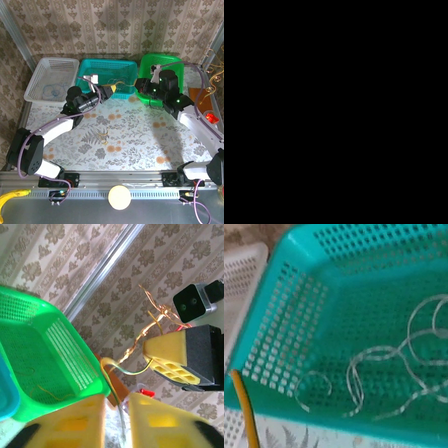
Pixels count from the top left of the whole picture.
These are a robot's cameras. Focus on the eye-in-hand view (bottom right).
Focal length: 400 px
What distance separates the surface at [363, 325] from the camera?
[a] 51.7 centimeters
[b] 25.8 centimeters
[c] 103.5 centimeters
[a] 51.7 centimeters
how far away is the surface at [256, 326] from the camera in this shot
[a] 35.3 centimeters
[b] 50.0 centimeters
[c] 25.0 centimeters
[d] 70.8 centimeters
[b] 50.0 centimeters
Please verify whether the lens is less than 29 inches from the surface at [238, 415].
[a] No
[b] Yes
[b] Yes
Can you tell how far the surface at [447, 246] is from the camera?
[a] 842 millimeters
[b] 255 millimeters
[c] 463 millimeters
[c] 463 millimeters
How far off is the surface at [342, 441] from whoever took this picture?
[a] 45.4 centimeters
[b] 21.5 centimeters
[a] 45.4 centimeters
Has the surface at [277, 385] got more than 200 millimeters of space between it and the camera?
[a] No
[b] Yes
[b] Yes
